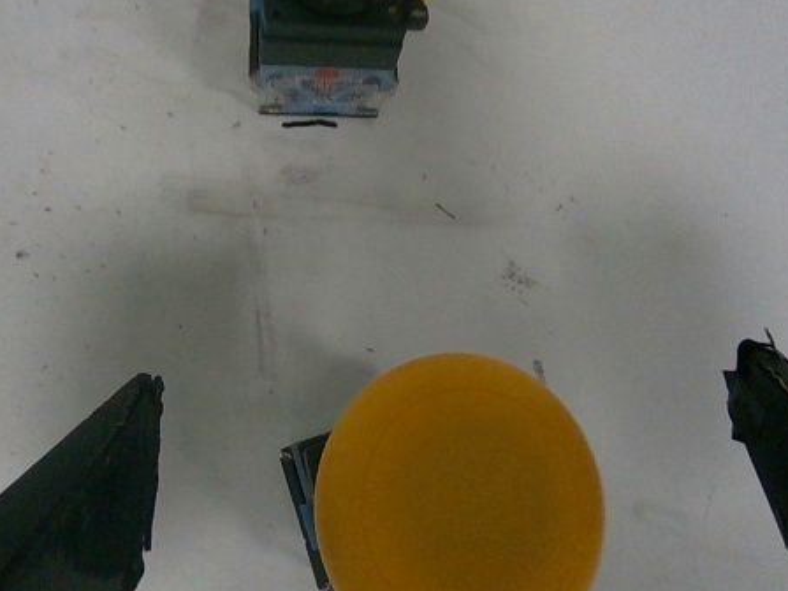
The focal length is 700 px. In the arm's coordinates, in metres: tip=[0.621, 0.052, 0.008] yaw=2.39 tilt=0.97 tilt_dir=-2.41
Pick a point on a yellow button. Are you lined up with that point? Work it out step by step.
Yellow button: pixel (463, 495)
Spot straight below the gripper: (418, 376)
Gap right in the picture: about 0.004 m
Gap up in the picture: about -0.016 m
Picture right, in the arm's axes = (cos(yaw), sin(yaw)) = (cos(2.39), sin(2.39)) = (-0.731, 0.683)
Picture up, in the arm's axes = (-sin(yaw), cos(yaw)) = (-0.683, -0.731)
Move = gap right * picture right + gap up * picture up = 0.004 * (-0.731, 0.683) + (-0.016) * (-0.683, -0.731) = (0.008, 0.014) m
New position = tip + move = (0.621, 0.052) + (0.008, 0.014) = (0.629, 0.066) m
Distance to move = sqrt(0.008^2 + 0.014^2) = 0.016 m
Lined up (within 0.02 m)? 0.016 < 0.02, so yes
